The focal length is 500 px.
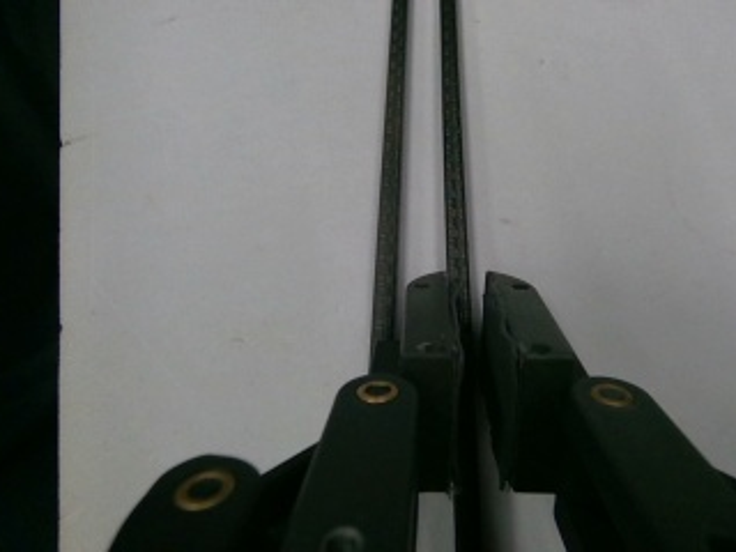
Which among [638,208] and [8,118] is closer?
[638,208]

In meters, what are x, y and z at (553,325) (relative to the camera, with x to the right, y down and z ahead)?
(0.029, 0.008, 0.075)

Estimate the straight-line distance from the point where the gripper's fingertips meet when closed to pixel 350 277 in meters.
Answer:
0.025

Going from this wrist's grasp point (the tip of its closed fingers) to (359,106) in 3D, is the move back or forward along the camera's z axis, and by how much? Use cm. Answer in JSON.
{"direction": "forward", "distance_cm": 2.0}

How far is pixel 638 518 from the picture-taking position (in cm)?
4.6

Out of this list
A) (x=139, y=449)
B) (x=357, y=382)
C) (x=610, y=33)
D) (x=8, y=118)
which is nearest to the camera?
(x=357, y=382)

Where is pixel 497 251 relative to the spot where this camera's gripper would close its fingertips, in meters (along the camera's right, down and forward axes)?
(0.011, -0.012, 0.003)

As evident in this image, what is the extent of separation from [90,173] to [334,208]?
0.064 meters

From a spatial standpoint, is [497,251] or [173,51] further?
[173,51]

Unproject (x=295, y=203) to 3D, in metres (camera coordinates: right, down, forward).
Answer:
(-0.017, -0.018, 0.124)

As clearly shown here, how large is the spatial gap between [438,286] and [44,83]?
0.210 meters

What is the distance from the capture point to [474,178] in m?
0.121

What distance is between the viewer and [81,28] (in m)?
0.150

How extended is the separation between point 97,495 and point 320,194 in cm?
8.0

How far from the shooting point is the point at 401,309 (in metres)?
0.108

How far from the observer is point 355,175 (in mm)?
125

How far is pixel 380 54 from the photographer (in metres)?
0.136

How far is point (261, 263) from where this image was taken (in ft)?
0.394

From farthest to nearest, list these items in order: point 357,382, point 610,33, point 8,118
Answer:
point 8,118 > point 610,33 > point 357,382

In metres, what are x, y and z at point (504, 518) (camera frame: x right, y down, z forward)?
(0.023, 0.040, 0.081)

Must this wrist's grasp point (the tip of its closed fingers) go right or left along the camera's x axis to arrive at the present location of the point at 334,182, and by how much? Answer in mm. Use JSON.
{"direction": "left", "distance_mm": 28}

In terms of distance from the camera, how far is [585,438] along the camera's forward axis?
59 millimetres

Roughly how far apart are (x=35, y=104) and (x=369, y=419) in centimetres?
22.2

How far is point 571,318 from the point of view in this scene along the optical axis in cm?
10.7

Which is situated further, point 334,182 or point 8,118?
point 8,118
